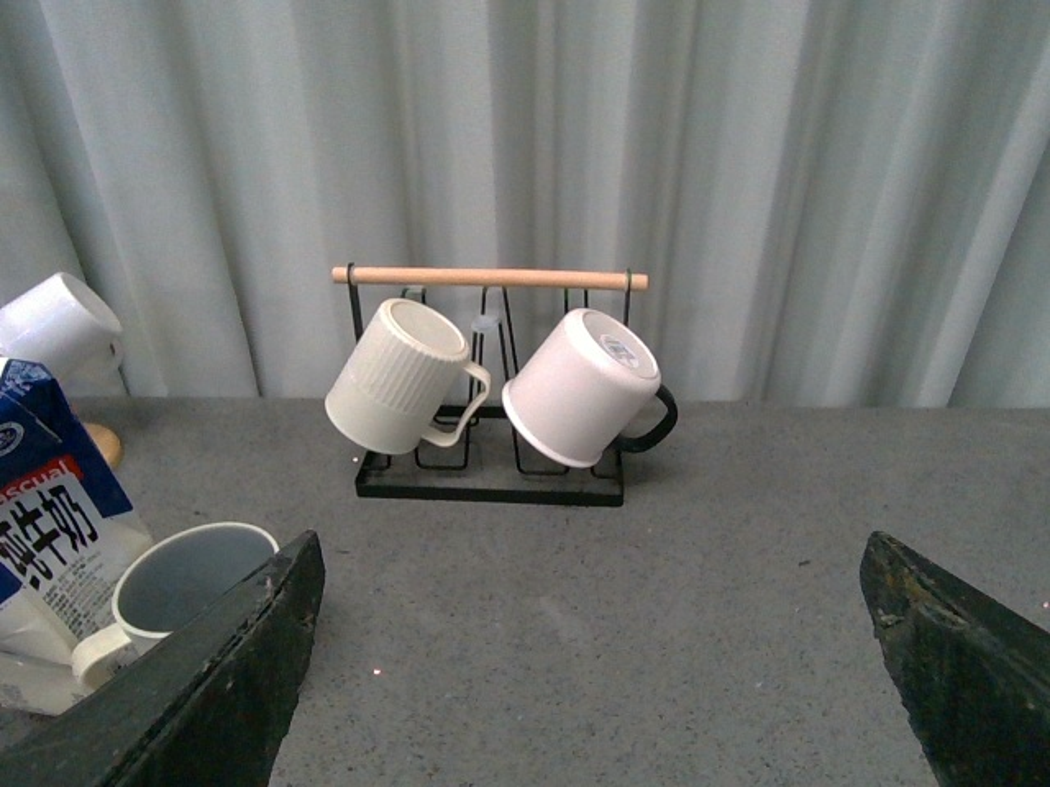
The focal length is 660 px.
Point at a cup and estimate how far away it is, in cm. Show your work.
Position in the image: (410, 356)
Edge pixels: (375, 450), (450, 321)
Apparent size = sqrt((450 - 375)**2 + (450 - 321)**2) = 149 px
Physical size ~ 11.4 cm
Depth = focal length * physical size / apparent size = 660 * 11.4 / 149 = 50.5 cm
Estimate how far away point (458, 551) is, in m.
0.497
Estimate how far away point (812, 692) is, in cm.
39.4
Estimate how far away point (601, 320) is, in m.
0.489
